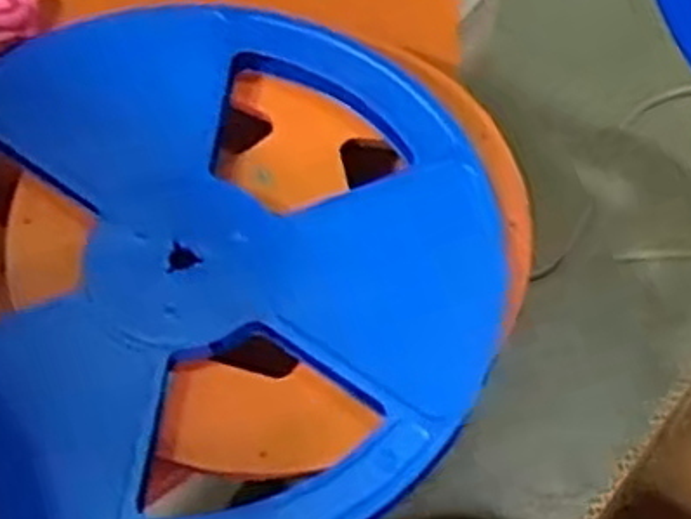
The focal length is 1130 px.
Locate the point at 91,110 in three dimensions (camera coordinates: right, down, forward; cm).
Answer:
(-14.0, -8.2, 63.5)

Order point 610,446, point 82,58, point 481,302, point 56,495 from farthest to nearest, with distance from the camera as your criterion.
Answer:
point 610,446 > point 82,58 > point 481,302 > point 56,495

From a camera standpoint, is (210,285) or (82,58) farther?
(82,58)

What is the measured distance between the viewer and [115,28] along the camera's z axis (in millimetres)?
645

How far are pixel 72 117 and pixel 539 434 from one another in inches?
23.92

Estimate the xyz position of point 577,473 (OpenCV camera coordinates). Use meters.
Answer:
(0.223, 0.205, 1.075)

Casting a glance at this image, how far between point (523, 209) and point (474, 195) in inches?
1.18

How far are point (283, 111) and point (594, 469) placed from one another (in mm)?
590

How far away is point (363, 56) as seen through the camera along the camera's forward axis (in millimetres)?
643

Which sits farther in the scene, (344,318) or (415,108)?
(415,108)

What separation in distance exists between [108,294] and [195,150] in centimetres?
10.9

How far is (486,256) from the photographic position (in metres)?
0.592

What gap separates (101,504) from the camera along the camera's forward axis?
20.66 inches

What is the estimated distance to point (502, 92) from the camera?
1.201 m

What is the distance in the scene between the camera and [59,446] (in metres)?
0.538

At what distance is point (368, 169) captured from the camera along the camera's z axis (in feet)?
2.116

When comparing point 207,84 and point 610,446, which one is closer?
point 207,84

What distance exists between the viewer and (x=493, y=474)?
105.7 cm

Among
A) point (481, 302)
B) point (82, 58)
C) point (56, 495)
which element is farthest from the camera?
point (82, 58)

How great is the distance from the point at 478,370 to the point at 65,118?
265 mm

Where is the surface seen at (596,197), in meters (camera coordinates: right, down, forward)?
(0.265, -0.066, 1.185)

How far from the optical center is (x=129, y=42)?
644 millimetres

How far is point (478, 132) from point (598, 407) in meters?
0.536
